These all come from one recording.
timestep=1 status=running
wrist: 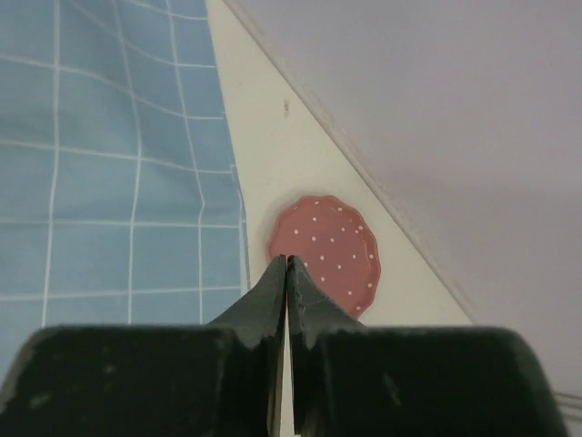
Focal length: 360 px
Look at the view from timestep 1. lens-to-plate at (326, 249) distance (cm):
53.8
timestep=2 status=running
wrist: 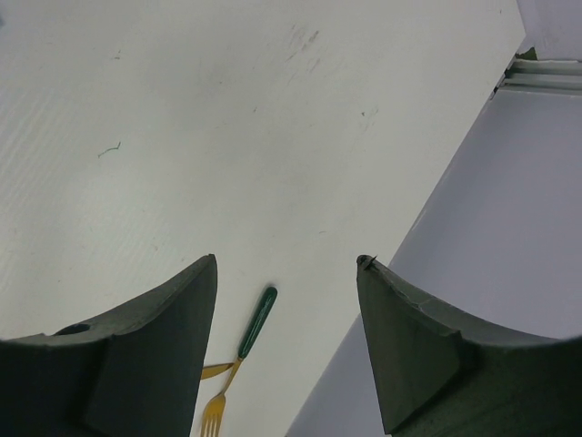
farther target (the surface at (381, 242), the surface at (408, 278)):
surface at (408, 278)
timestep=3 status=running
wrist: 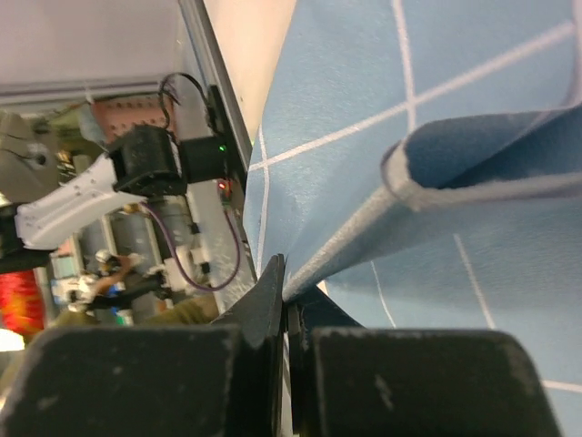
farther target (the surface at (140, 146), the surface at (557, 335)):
surface at (140, 146)
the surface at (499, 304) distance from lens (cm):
16.7
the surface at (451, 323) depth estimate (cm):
20.3
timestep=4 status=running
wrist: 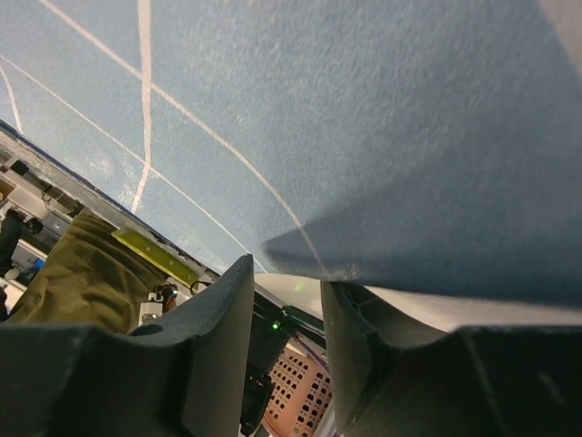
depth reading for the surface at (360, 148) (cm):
7.0
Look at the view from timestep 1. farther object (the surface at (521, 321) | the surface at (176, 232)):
surface at (521, 321)
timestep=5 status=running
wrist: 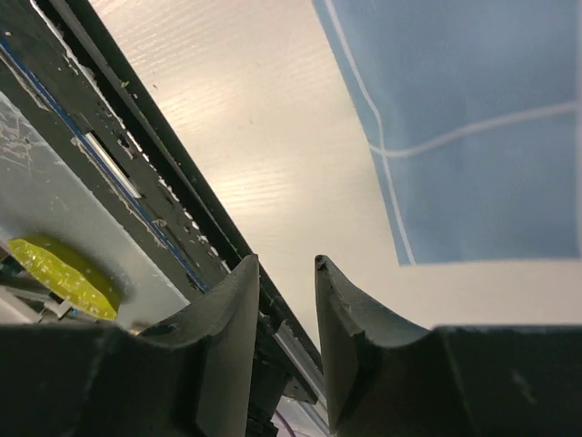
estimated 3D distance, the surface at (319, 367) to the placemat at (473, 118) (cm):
36.9
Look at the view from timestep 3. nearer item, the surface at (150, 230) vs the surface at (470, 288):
surface at (470, 288)
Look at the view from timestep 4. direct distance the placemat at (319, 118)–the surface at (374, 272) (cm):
6.1
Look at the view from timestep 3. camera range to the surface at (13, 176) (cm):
70.6
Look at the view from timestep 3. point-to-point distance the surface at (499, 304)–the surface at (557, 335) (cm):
2.6
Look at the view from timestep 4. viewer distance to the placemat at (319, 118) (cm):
7.0
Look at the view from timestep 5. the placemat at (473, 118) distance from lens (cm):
15.9
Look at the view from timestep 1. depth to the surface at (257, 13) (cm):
54.3
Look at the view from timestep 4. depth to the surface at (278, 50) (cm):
6.2
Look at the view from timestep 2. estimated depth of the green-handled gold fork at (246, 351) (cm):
36.9
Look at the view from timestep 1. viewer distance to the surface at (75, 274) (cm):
38.7
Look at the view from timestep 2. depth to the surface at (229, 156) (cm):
29.0
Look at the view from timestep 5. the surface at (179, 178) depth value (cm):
29.4
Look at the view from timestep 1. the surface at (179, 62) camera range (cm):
50.2
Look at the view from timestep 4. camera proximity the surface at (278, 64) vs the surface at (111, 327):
surface at (278, 64)
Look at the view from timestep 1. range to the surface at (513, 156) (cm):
43.2
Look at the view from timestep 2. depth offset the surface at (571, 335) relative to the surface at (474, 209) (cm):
-12.1
